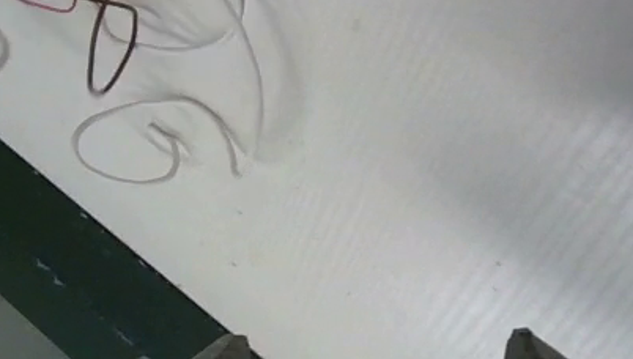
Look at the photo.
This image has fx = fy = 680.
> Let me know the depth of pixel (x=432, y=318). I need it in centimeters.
Somewhere near 25.5 cm.
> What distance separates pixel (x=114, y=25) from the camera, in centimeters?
It's about 30.4 cm away.
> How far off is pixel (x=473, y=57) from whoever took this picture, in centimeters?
The depth is 21.0 cm.
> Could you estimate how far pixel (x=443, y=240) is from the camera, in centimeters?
23.9 cm, roughly.
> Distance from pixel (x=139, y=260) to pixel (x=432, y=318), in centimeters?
Estimated: 17.3 cm.
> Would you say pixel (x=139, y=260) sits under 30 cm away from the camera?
No.
